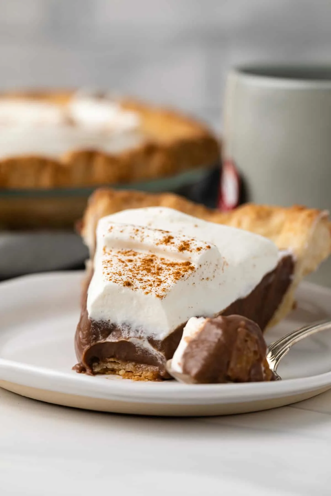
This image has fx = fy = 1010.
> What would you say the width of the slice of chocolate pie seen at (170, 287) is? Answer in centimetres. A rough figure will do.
about 8 cm
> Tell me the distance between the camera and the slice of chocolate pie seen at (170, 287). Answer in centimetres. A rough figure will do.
about 39 cm
